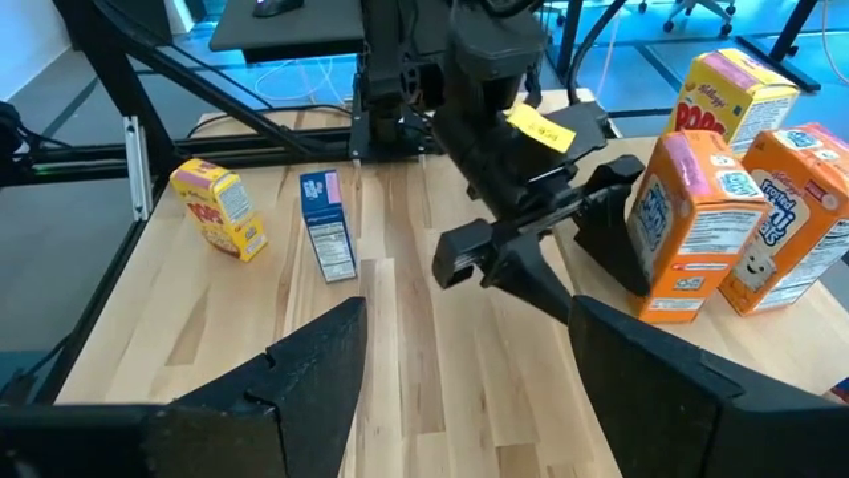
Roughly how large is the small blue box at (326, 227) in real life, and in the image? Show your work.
Actual size: about 13.4 cm
Edge pixels: (315, 173), (337, 279)
Size in the image = sqrt((337 - 315)^2 + (279 - 173)^2) = 108 px
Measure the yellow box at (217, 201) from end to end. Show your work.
Actual size: about 14.0 cm
Edge pixels: (192, 159), (251, 257)
Size in the image = sqrt((251 - 192)^2 + (257 - 159)^2) = 114 px
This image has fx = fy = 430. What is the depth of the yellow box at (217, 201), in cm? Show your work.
Depth = focal length * actual size / size in the image = 430 * 14.0 / 114 = 52.8 cm
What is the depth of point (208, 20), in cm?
351.9
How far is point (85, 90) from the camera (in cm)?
271.4
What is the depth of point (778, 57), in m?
2.769
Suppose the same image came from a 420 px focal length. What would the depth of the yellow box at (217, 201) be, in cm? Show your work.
Depth = focal length * actual size / size in the image = 420 * 14.0 / 114 = 51.6 cm
